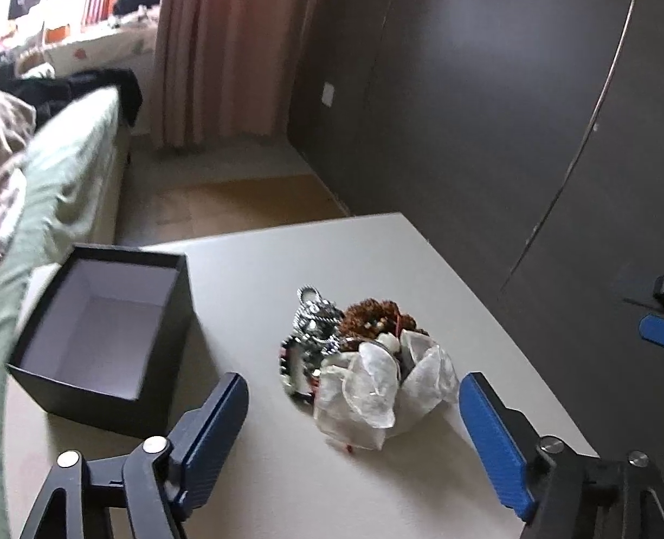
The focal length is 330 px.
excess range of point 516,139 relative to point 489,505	40.6 cm.
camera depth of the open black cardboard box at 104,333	21.5 cm.
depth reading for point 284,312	27.1 cm.
